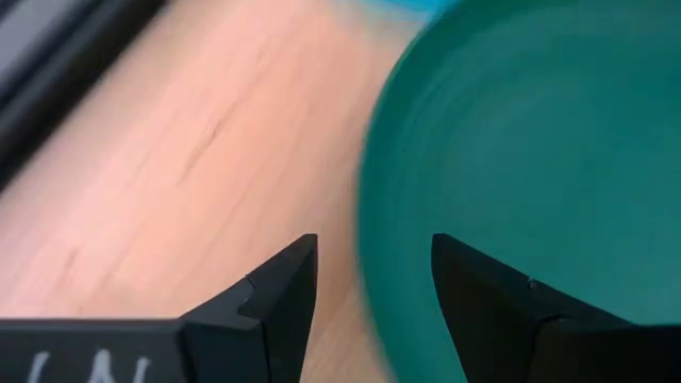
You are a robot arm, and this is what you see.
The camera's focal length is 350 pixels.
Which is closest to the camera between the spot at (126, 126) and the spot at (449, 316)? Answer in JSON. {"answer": "spot at (449, 316)"}
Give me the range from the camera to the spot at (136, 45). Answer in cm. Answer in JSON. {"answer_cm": 16.7}
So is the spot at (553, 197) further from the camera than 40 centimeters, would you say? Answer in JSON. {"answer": false}
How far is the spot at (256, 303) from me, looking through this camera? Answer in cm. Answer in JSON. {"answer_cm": 6.3}
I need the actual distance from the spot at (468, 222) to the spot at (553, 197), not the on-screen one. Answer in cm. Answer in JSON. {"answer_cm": 4.4}
